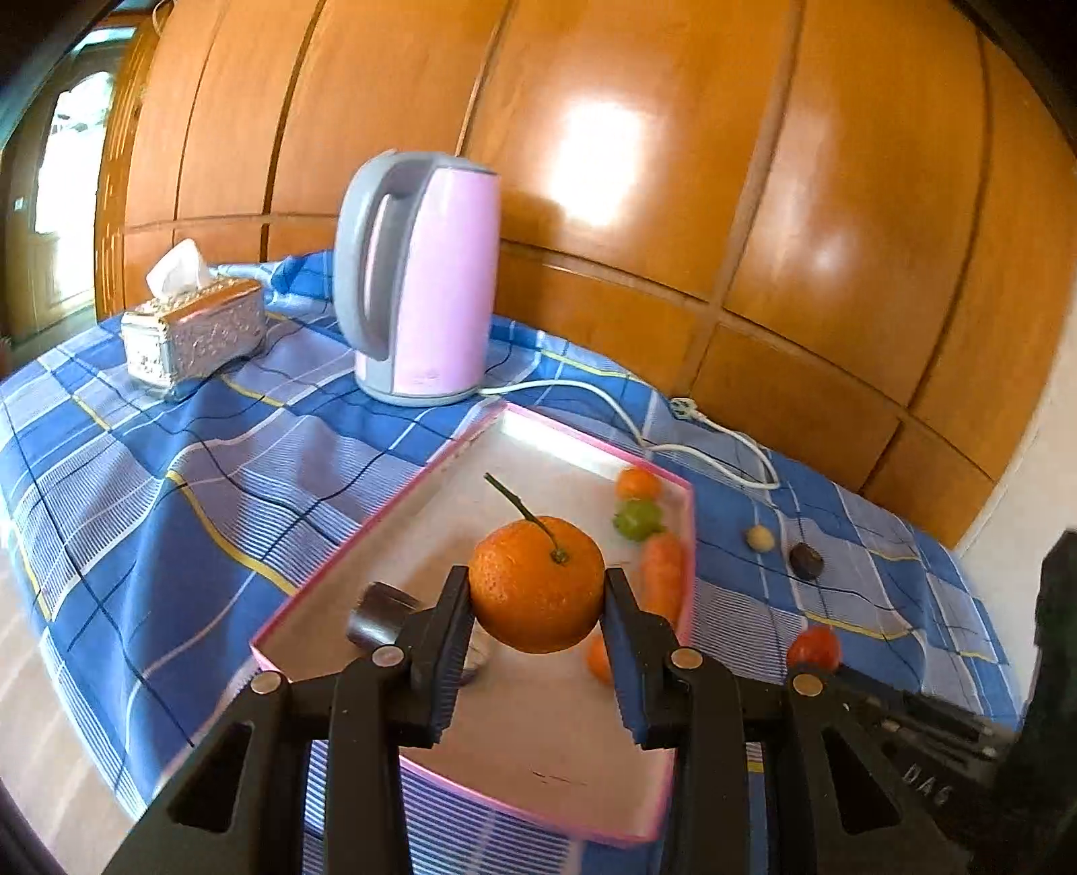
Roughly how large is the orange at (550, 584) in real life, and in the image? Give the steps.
Real size ≈ 3.6 cm
Edge pixels: (470, 584), (603, 584)
Size in the image = 603 - 470 = 133 px
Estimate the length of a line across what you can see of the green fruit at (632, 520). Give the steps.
Real size ≈ 3.6 cm
Edge pixels: (617, 529), (659, 507)
Size in the image = √((659 - 617)² + (529 - 507)²) = 47 px
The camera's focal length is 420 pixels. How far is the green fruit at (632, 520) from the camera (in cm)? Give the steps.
Depth = focal length × real size / size in the image = 420 × 3.6 / 47 = 32.2 cm
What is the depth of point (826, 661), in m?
0.149
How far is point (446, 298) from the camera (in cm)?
34.6
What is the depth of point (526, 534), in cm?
11.3
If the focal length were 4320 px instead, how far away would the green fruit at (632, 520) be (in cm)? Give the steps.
Depth = focal length × real size / size in the image = 4320 × 3.6 / 47 = 330.9 cm
